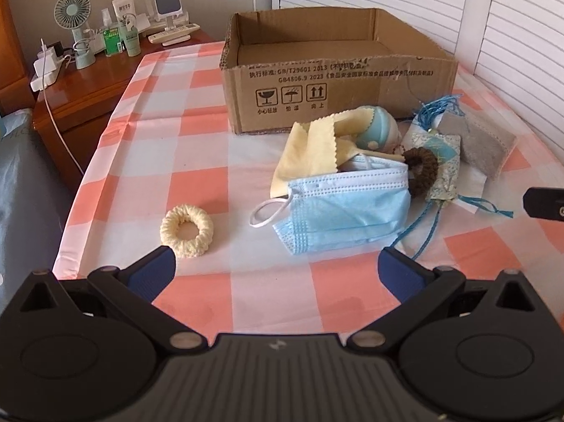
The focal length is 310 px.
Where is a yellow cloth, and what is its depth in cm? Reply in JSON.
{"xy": [316, 146], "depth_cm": 23.7}
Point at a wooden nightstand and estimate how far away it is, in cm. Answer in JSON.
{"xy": [83, 98], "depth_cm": 54.1}
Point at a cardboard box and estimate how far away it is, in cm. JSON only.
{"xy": [302, 64], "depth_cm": 27.1}
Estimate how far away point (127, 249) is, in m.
0.224
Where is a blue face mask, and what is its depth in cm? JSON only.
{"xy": [358, 207], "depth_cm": 21.5}
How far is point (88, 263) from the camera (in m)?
0.211
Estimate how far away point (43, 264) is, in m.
0.393
